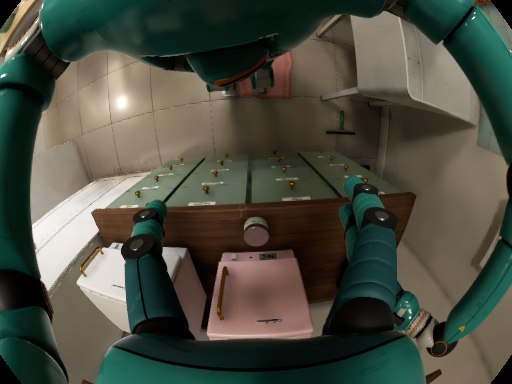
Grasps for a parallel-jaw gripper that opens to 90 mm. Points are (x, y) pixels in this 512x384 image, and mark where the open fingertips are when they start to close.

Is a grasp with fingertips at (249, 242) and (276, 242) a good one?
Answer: No

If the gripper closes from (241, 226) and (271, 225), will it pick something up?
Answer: Yes

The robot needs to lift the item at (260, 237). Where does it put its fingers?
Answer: [[241, 229], [271, 229]]

